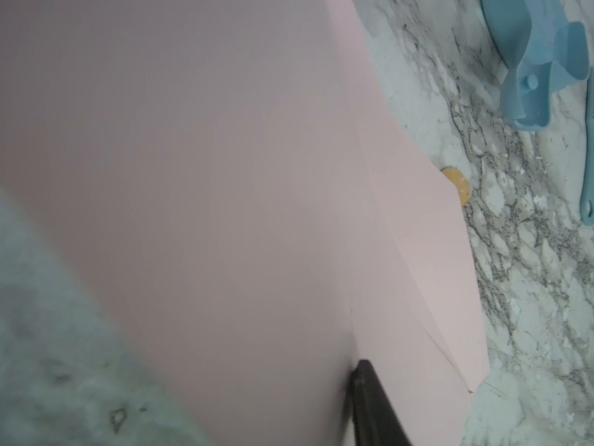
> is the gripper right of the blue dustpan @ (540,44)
No.
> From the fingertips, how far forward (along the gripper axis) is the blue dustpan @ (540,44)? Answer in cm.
Roughly 17.0 cm.
